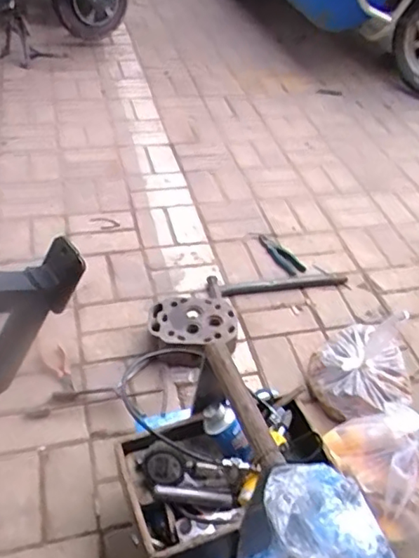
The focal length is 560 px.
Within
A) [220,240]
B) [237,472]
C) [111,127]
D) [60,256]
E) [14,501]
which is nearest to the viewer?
[60,256]

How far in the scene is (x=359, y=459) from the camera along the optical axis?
101.8 centimetres

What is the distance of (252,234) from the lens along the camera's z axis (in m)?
1.658

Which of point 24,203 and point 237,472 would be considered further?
point 24,203

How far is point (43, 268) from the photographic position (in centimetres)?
57.1

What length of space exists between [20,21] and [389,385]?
201.2 cm

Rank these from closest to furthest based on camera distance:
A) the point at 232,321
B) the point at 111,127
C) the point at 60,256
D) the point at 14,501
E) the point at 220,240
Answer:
the point at 60,256 < the point at 14,501 < the point at 232,321 < the point at 220,240 < the point at 111,127

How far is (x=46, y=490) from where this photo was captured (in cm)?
103.5

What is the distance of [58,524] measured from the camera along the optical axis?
984 mm

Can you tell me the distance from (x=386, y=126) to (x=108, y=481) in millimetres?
1807

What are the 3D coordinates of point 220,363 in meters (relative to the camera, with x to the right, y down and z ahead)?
(0.017, 0.131, 0.861)

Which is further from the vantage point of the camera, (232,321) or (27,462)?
(232,321)

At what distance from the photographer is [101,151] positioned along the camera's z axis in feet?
6.403

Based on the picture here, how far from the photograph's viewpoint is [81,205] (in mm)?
1741

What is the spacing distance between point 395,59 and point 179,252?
1.588 metres

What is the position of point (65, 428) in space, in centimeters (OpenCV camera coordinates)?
(-29.0, 30.3, 113.5)

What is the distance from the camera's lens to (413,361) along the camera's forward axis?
134.6 cm

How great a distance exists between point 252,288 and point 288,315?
0.439 feet

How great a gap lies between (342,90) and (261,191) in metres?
0.868

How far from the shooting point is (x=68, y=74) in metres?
2.346

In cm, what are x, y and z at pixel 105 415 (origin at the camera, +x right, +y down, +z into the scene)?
(-21.4, 28.3, 115.7)

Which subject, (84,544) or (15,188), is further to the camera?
(15,188)

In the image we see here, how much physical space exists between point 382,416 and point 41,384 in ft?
2.333
